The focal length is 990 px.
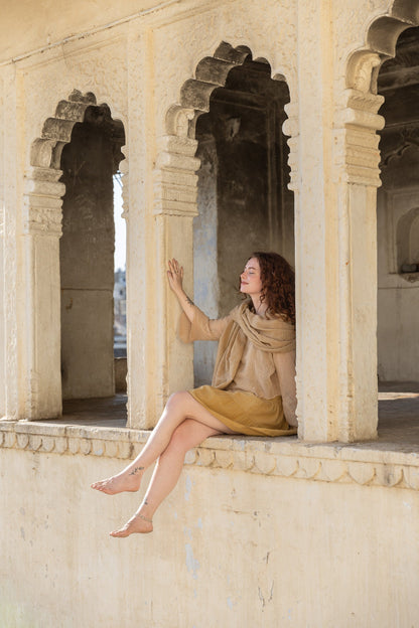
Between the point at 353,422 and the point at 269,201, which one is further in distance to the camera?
the point at 269,201

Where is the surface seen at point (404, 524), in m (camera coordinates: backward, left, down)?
(-5.02, -0.99, 1.07)

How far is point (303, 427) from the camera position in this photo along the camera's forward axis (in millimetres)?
5707

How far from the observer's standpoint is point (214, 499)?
19.7 ft

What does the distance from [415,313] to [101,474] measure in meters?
4.73

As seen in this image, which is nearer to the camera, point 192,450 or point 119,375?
point 192,450

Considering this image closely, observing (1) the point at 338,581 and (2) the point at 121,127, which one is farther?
(2) the point at 121,127

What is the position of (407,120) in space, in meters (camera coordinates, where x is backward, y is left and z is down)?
(-10.13, -2.02, -1.98)

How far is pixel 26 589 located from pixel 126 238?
8.95 feet

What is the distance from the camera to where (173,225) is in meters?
6.63

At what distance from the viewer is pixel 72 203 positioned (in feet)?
32.7

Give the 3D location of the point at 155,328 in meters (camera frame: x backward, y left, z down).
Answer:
(-6.64, 0.36, 0.10)

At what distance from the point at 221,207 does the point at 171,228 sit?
3.89 metres

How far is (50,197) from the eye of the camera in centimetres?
766

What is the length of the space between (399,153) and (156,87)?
4358 mm

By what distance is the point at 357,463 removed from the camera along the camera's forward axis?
525 centimetres

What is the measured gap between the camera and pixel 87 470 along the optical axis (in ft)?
22.5

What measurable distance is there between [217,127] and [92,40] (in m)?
3.51

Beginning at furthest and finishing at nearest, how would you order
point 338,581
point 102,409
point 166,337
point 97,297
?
1. point 97,297
2. point 102,409
3. point 166,337
4. point 338,581

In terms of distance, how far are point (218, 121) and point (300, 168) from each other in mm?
4874

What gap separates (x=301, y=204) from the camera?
5734 mm

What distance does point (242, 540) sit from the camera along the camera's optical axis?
5.85 metres

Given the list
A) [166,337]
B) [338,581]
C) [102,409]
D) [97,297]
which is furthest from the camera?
[97,297]
